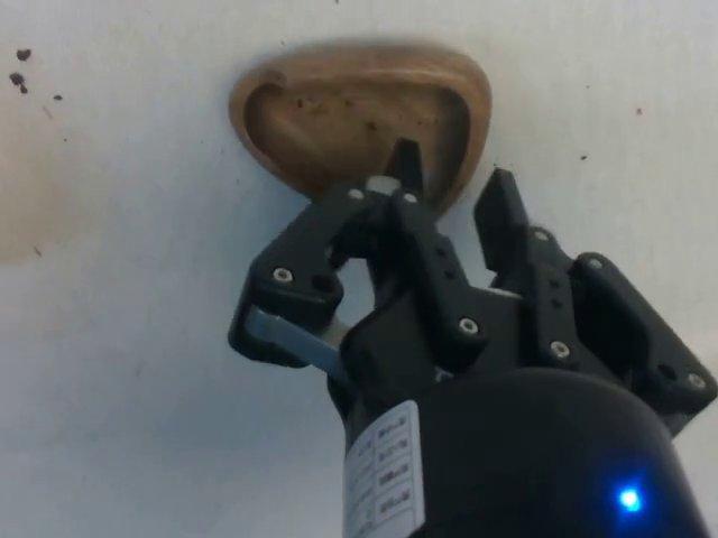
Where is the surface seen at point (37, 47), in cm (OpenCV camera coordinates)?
(-11.6, -8.4, 24.7)

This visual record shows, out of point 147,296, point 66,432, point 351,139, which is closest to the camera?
point 351,139

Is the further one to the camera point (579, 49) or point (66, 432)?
point (66, 432)

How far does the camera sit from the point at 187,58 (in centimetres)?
25.3

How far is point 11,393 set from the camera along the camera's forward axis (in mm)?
364

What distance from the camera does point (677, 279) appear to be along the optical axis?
342 millimetres

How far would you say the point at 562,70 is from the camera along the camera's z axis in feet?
0.870

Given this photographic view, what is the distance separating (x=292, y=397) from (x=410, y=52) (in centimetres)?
20.6

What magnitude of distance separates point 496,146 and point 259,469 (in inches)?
9.88

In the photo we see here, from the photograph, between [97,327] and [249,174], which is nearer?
[249,174]

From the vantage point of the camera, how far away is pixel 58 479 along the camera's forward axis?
416 mm

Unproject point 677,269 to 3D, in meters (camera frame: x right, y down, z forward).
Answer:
(0.155, -0.006, 0.338)

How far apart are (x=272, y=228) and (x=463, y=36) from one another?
0.376 feet

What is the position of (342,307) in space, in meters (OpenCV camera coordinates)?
(-0.009, 0.013, 0.340)

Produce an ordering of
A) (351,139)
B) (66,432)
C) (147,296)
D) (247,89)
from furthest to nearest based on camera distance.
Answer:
(66,432) > (147,296) > (351,139) > (247,89)

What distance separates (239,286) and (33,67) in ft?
0.413

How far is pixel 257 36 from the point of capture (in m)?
0.249

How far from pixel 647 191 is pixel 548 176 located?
1.86 inches

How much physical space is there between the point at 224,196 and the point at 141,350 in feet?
0.347

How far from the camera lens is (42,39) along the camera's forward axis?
0.805 feet

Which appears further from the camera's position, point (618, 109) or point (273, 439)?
point (273, 439)

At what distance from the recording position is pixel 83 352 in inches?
13.70

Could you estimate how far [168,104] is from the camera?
26.4 cm
